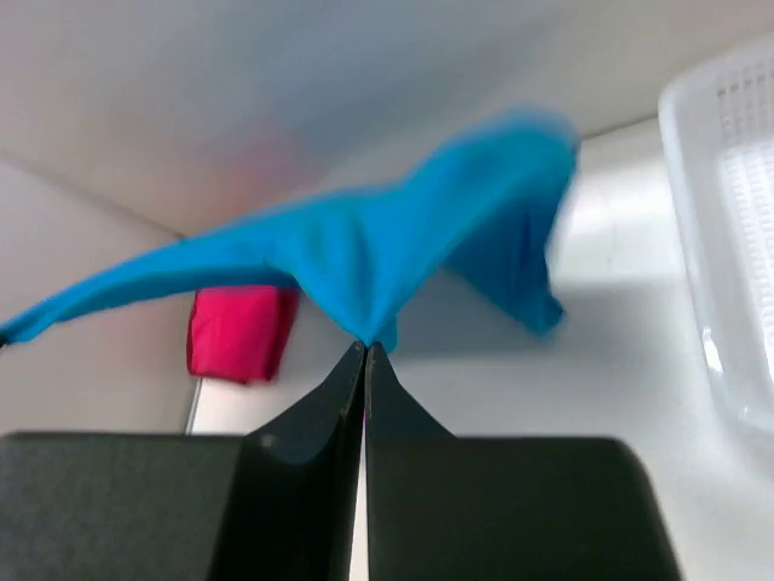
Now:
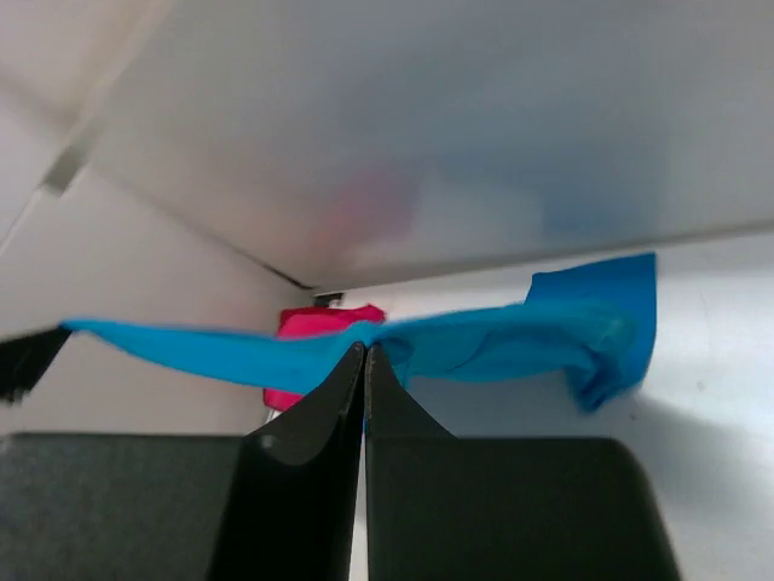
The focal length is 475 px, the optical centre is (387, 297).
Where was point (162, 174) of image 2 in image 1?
[24, 121]
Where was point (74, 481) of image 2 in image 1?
on the gripper
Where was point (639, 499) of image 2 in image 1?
on the gripper
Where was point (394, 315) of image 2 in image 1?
hidden
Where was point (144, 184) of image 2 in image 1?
[2, 138]
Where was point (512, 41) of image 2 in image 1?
out of view
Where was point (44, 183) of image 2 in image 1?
out of view
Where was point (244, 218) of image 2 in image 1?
[133, 165]
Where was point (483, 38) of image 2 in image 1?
out of view
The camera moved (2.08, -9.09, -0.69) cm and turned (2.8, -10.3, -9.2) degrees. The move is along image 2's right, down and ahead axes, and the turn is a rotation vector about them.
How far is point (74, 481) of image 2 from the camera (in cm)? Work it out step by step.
In image 1: it moves with the camera, so can't triangulate
Depth by eye ≈ 3.1 cm
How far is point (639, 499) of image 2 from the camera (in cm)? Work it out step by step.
In image 1: it moves with the camera, so can't triangulate
Depth by eye ≈ 3.1 cm
